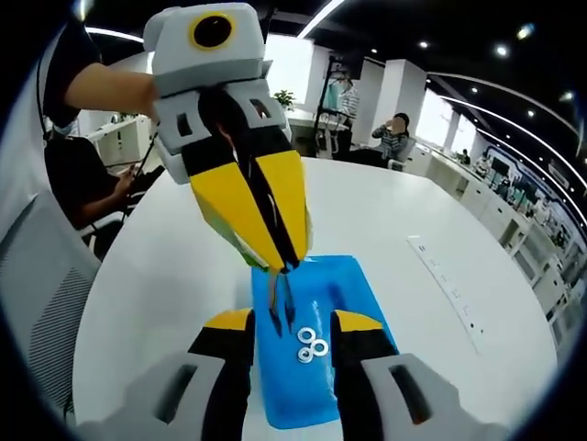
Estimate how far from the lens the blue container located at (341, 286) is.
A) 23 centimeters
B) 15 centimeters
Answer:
A
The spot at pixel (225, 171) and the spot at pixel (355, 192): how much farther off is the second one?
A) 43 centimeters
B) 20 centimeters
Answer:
A
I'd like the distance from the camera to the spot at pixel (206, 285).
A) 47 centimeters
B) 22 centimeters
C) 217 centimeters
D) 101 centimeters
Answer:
B
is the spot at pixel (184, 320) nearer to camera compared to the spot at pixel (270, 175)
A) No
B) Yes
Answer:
A
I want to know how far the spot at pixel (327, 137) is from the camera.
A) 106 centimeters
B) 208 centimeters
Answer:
B
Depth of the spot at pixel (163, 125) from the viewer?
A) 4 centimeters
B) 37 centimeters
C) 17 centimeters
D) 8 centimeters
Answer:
D
